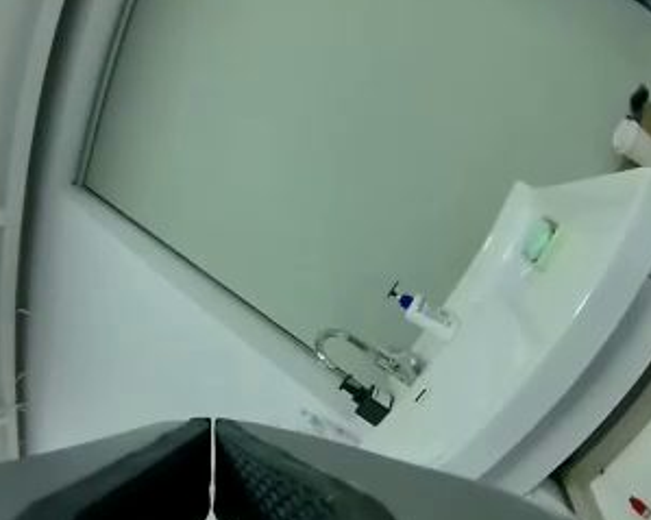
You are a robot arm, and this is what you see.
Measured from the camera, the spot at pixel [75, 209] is 118 cm away.
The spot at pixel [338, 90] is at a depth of 97 cm.
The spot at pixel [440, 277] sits 99 cm from the camera.
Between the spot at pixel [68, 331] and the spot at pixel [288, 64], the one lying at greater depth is the spot at pixel [68, 331].
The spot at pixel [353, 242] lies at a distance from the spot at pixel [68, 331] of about 147 cm.
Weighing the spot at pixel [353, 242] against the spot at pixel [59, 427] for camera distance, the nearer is the spot at pixel [353, 242].
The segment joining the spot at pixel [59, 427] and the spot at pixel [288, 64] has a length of 243 cm.
